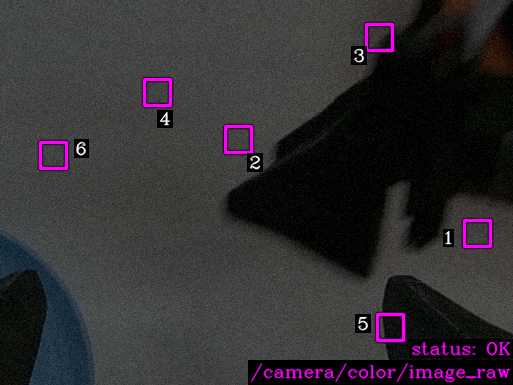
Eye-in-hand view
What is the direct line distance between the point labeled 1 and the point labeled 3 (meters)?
0.225 meters
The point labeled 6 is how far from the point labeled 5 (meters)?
0.342 meters
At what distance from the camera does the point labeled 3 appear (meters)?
0.651 meters
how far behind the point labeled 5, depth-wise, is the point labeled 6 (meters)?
0.289 meters
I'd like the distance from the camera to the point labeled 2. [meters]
0.508 meters
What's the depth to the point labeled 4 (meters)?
0.500 meters
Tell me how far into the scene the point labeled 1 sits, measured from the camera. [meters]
0.564 meters
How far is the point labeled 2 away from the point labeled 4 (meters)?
0.074 meters
